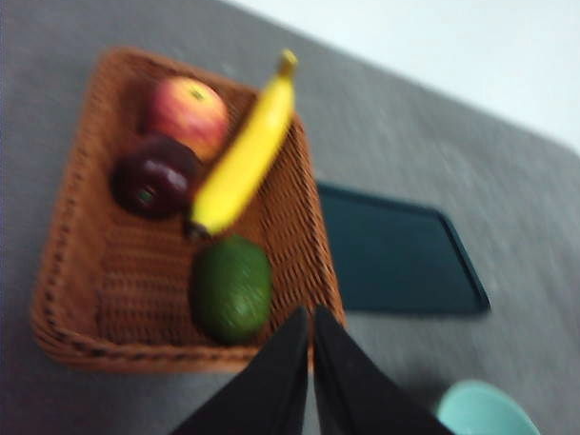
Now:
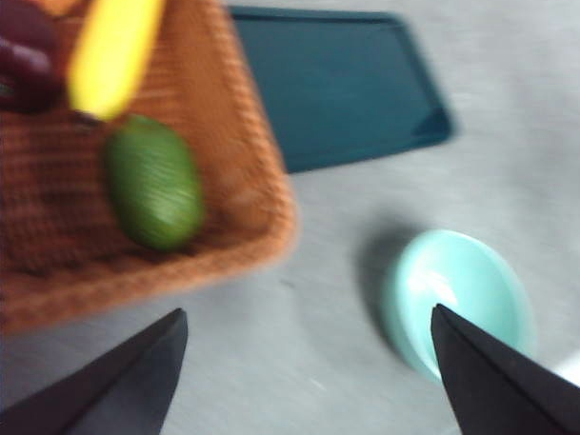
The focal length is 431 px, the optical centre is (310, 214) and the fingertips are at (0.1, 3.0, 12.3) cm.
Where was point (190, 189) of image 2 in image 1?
[265, 292]
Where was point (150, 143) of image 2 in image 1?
[243, 250]
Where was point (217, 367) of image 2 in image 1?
out of view
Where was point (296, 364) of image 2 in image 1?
out of view
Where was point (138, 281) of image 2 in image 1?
[196, 357]
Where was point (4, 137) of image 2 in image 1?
[128, 234]
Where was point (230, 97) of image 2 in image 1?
[305, 234]
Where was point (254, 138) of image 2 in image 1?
[318, 265]
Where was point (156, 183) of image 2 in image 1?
[242, 280]
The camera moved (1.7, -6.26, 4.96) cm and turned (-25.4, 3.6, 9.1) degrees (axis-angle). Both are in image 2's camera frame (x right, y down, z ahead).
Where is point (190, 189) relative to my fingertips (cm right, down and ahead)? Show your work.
In image 1: (265, 292)
Lens distortion: small
With the camera's turn undone = (265, 292) rotated by (25.4, -3.6, -9.1) degrees = (234, 107)
Disparity in y = 107 - 189 = -82 px
Pixels from centre = 107 - 214 = -107 px
Depth = (focal length · move down - pixels from centre · move ahead) / disparity = (431 · (-6.26) - (-107) · 4.96) / (-82) = (-2698.06 - (-530.72)) / (-82) = -2167.34 / (-82) = 26.4 cm
Right of the camera = (x - centre x) · depth / focal length = (190 - 310) · 26.4 / 431 = -7.4 cm
Down from the camera = (y - centre y) · depth / focal length = (189 - 214) · 26.4 / 431 = -1.5 cm
From the fingertips = (right, down, depth) - fingertips = (-7.4, -1.5, 26.4) - (0.1, 3.0, 12.3) = (-7.5, -4.5, 14.1) cm
Is that point where the fingertips would close? no
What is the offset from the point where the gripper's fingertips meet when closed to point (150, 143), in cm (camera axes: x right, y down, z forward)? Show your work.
In image 1: (243, 250)
Lens distortion: small
With the camera's turn undone = (243, 250) rotated by (25.4, -3.6, -9.1) degrees = (201, 66)
Disparity in y = 66 - 143 = -77 px
Pixels from centre = 66 - 214 = -148 px
Depth = (focal length · move down - pixels from centre · move ahead) / disparity = (431 · (-6.26) - (-148) · 4.96) / (-77) = (-2698.06 - (-734.08)) / (-77) = -1963.98 / (-77) = 25.5 cm
Right of the camera = (x - centre x) · depth / focal length = (150 - 310) · 25.5 / 431 = -9.5 cm
Down from the camera = (y - centre y) · depth / focal length = (143 - 214) · 25.5 / 431 = -4.2 cm
From the fingertips = (right, down, depth) - fingertips = (-9.5, -4.2, 25.5) - (0.1, 3.0, 12.3) = (-9.6, -7.2, 13.2) cm
Is that point where the fingertips would close? no
